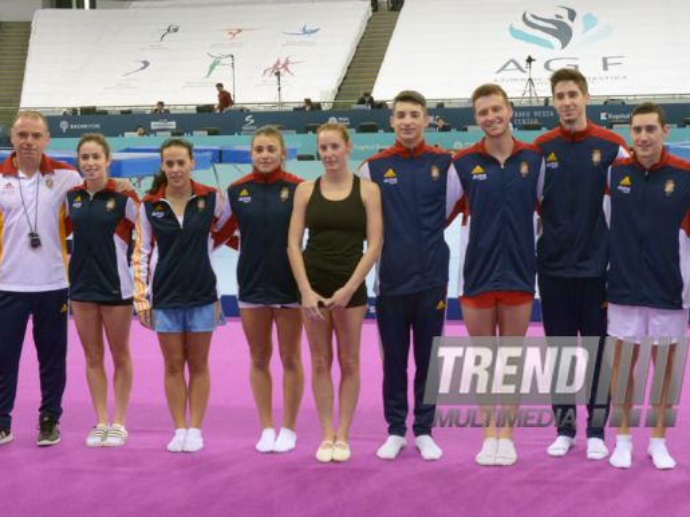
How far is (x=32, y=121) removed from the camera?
3.58 metres

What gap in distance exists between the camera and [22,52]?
2449 cm

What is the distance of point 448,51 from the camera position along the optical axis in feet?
70.2

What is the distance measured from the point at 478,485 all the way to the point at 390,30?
2242 cm

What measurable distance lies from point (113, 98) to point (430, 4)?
10660mm

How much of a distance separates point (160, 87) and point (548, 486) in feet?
68.2

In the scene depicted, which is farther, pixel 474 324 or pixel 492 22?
pixel 492 22

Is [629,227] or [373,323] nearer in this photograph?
[629,227]

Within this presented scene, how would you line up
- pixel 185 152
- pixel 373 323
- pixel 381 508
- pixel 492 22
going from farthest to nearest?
1. pixel 492 22
2. pixel 373 323
3. pixel 185 152
4. pixel 381 508

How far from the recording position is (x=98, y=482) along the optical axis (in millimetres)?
3126

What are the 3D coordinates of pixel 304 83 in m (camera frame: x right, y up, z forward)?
(-1.16, 5.07, 20.88)

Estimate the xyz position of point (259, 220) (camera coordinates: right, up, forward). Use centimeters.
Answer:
(-40, 18, 337)

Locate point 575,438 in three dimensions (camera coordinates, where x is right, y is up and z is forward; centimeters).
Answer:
(113, -89, 348)

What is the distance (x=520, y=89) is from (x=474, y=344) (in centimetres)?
1663

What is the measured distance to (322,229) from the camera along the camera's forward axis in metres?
3.26

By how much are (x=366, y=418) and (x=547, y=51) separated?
61.3 feet

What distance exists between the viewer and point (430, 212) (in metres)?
3.26

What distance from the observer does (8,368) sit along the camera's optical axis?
3.60 m

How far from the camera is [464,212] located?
3.41 meters

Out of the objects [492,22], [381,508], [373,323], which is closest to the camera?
[381,508]

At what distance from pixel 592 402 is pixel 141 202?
2.34 m

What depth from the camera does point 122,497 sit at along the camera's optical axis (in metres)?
2.99

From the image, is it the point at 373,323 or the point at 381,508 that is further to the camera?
the point at 373,323
